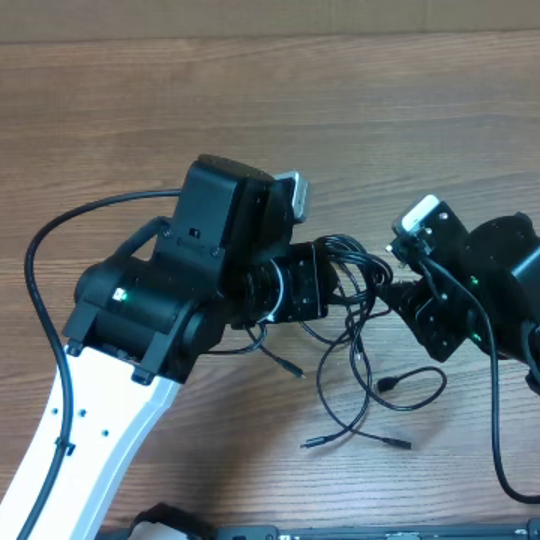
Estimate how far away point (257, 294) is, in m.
0.531
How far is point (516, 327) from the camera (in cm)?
52.2
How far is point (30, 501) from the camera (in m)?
0.389
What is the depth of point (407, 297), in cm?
59.3
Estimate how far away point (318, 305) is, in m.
0.562
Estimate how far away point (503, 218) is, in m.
0.502
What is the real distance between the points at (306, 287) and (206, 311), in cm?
14.7
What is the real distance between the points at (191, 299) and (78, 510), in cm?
13.6
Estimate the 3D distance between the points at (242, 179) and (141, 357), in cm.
13.7
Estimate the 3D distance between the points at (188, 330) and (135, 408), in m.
0.055
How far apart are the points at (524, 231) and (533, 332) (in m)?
0.071
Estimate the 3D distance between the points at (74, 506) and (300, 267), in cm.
25.2
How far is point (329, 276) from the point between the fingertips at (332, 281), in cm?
1.7
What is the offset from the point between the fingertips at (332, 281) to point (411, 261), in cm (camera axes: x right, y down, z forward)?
7.8, -1.9, -0.1
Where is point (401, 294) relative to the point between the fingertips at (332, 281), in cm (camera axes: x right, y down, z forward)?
6.4, 1.1, -7.2
